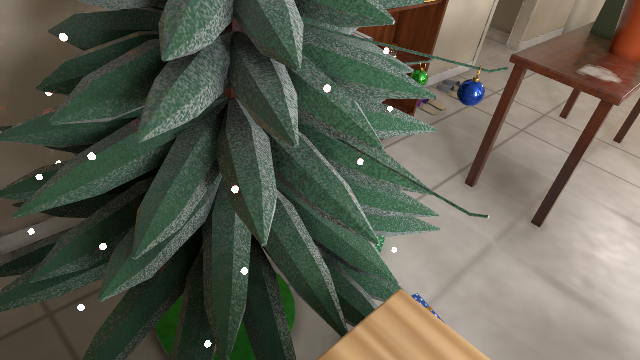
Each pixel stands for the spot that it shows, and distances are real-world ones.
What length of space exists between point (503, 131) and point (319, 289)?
2584 millimetres

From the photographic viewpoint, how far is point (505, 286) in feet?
6.38

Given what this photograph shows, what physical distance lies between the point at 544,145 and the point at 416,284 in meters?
1.73

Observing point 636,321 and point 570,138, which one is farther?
point 570,138

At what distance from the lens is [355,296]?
3.399ft

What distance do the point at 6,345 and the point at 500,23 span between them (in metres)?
5.23

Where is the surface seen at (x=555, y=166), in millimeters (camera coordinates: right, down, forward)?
(1485, -85, 2821)

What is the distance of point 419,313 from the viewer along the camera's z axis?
81.7 cm

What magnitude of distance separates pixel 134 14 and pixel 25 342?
1146 mm

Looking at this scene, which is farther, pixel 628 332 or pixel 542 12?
pixel 542 12

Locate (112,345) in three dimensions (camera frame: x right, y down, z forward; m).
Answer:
(-0.442, 0.353, 0.954)

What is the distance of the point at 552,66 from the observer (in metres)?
2.01

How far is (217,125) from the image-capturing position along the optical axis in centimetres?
99.2

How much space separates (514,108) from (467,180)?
4.151 ft

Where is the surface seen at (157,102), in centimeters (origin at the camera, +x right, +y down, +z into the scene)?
(-24.9, -11.9, 68.6)

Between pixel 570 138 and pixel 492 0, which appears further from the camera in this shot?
pixel 492 0

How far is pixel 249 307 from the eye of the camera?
107.4 cm

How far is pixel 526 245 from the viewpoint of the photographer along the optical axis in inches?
85.76

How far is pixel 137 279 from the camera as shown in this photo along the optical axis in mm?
838

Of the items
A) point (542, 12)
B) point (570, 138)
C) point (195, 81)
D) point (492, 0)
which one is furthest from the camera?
point (542, 12)

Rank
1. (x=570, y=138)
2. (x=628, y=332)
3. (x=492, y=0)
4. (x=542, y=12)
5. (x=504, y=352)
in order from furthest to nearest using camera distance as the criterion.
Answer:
(x=542, y=12)
(x=492, y=0)
(x=570, y=138)
(x=628, y=332)
(x=504, y=352)

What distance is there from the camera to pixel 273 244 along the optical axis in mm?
995

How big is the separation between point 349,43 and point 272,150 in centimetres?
33.5
